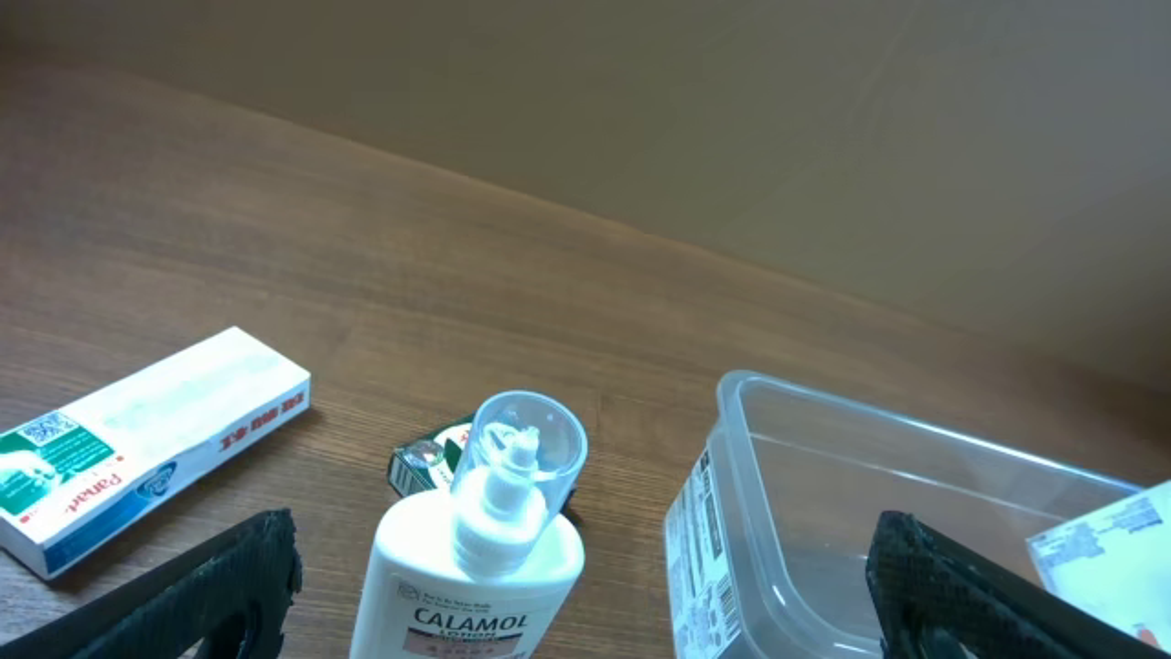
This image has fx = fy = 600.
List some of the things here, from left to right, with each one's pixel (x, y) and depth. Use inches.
- white toothpaste box: [74, 476], 8.4 in
- small green box: [429, 462], 10.8 in
- white lotion bottle: [482, 568], 6.1 in
- clear plastic container: [802, 478], 12.3 in
- white toothpaste box: [1113, 562], 11.8 in

